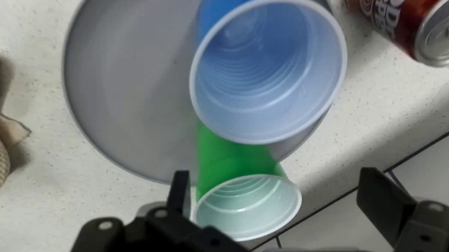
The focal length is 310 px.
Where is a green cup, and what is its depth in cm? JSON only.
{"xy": [248, 197], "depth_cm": 31.3}
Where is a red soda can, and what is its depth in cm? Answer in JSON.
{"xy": [434, 24], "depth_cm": 19.4}
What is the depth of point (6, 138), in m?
0.319
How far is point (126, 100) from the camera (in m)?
0.313
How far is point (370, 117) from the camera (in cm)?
37.9
